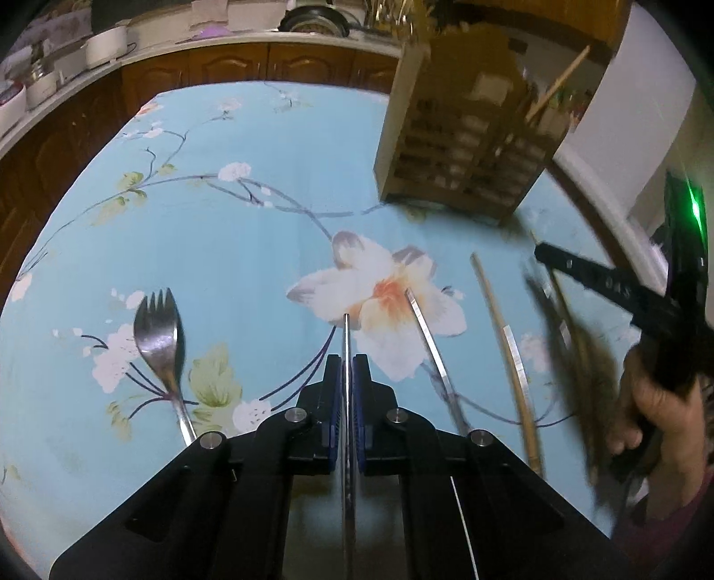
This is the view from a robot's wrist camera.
[request] How far away does the point at 166,410 sit from the point where this was shot?
1: 11.1 centimeters 2: 20.2 centimeters
[reply] 1
[request] what is distance of the point at 364,404 to the camera
1: 8.0 centimeters 2: 3.9 centimeters 3: 1.9 centimeters
[reply] 1
[request] Quick one: depth of the point at 314,293?
1: 143.7 centimeters 2: 34.1 centimeters 3: 16.6 centimeters 4: 70.0 centimeters
[reply] 3
[request] distance from camera to the point at 424,390?
1: 21.8 centimeters 2: 14.5 centimeters
[reply] 2
[request] Let me check the distance from the point at 424,390 to the point at 364,404.
1: 7.9 centimeters 2: 4.0 centimeters 3: 15.6 centimeters 4: 30.9 centimeters
[reply] 1
